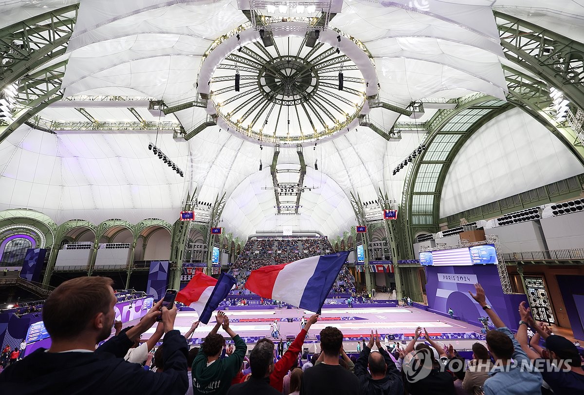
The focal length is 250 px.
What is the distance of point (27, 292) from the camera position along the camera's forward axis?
2834cm

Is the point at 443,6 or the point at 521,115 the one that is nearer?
the point at 443,6

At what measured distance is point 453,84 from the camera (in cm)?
1641

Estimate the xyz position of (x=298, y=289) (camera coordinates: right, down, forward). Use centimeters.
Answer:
(16, 218, 590)

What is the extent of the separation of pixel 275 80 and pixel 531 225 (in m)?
22.2

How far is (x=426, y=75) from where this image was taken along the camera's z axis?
16.8m

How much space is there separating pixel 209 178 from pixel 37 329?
71.2 feet

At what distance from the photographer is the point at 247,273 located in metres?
46.5

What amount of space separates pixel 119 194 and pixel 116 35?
28209 millimetres

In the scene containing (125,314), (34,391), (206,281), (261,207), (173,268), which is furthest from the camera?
(261,207)

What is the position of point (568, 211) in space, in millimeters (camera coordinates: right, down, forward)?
(18841, 963, 16984)

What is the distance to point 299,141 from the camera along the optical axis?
24594mm

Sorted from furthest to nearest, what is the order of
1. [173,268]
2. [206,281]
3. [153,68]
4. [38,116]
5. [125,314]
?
[173,268] > [38,116] > [125,314] > [153,68] > [206,281]

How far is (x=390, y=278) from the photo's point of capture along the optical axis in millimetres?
40125

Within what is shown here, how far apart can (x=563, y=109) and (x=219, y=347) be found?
18847 mm

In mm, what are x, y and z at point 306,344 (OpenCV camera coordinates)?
(693, 7098, 12023)

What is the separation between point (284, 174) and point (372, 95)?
1004 inches

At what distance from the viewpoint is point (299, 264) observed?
20.7 feet

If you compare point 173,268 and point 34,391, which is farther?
point 173,268

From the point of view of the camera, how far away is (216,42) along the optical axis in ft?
50.2

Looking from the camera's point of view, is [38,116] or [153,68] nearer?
[153,68]

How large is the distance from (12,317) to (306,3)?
23736 millimetres

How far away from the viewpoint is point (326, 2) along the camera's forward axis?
10.0 m
